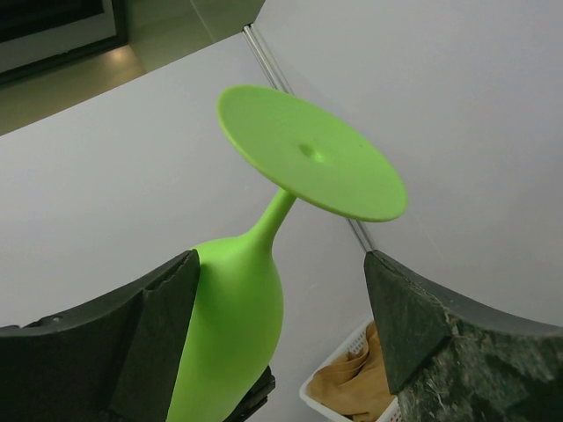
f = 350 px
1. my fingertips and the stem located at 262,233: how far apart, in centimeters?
1.5cm
